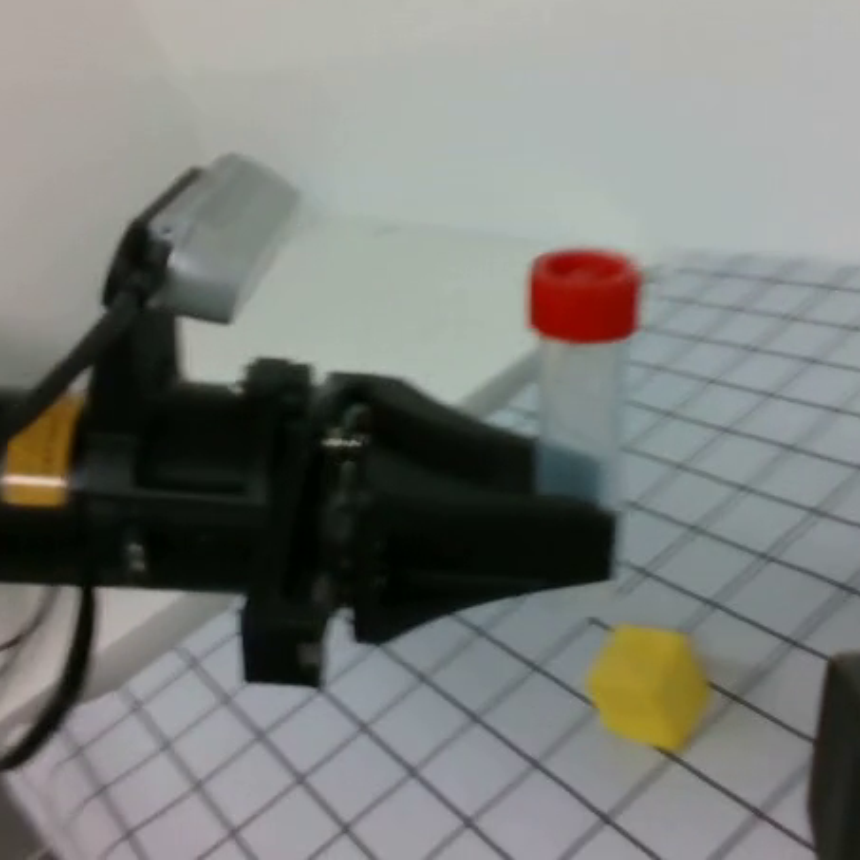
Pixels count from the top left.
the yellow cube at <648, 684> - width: 5.1 cm
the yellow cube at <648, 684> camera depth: 45.7 cm
